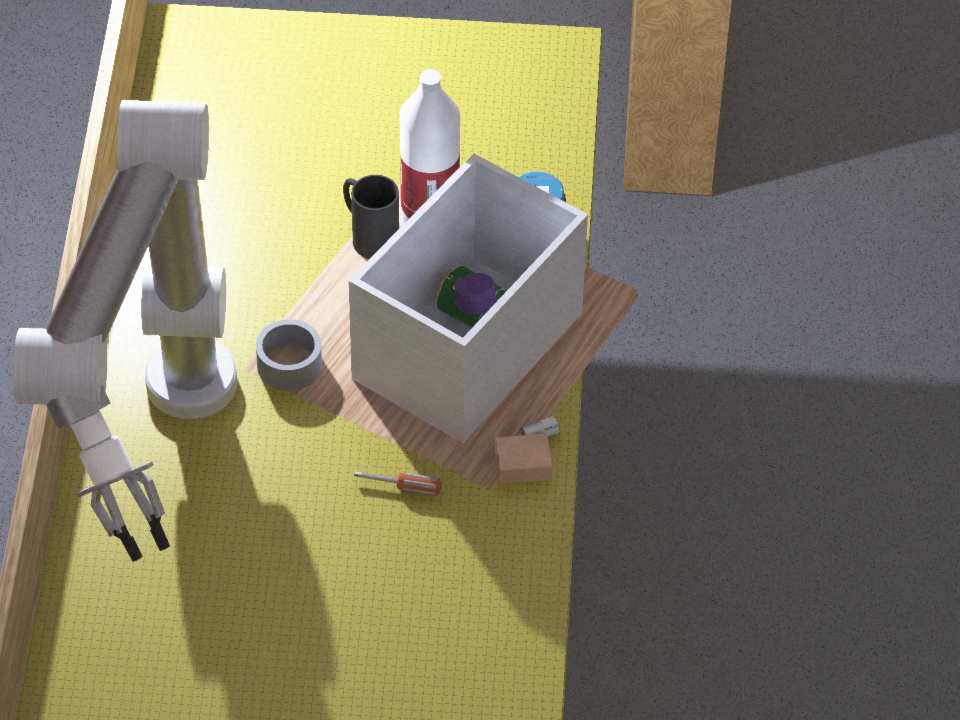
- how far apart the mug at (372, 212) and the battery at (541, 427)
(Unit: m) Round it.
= 0.4
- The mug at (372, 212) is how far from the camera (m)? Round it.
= 4.7
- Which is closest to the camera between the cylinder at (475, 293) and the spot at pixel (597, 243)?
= cylinder at (475, 293)
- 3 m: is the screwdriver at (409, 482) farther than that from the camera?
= yep
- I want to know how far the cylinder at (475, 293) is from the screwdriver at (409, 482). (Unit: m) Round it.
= 0.3
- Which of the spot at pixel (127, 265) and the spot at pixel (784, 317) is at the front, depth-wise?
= spot at pixel (127, 265)
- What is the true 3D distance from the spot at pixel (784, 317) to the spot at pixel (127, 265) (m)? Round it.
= 2.0
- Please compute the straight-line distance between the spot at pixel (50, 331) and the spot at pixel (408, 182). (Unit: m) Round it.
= 0.8
